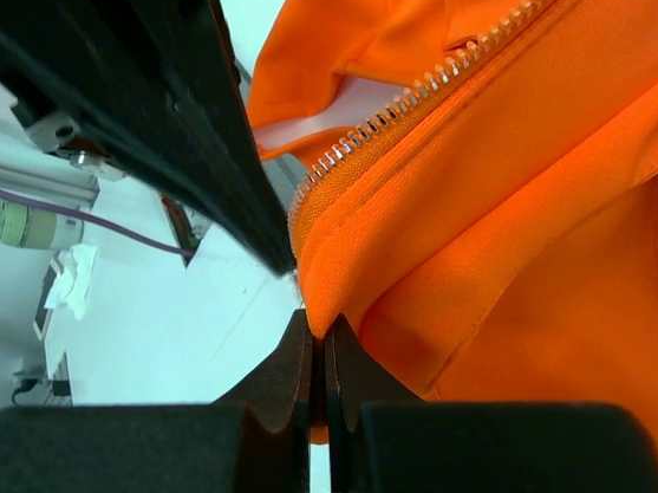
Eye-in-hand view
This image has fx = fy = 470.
Q: Distance of the point at <84, 224> from the lens (m)? Roughly is fine. Digits only.
A: 0.86
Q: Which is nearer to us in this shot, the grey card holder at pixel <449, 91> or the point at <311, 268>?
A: can't see any grey card holder
Q: What distance separates the point at <2, 69> from the camera (m)? Roughly is fine. Digits only.
A: 0.14
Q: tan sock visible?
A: no
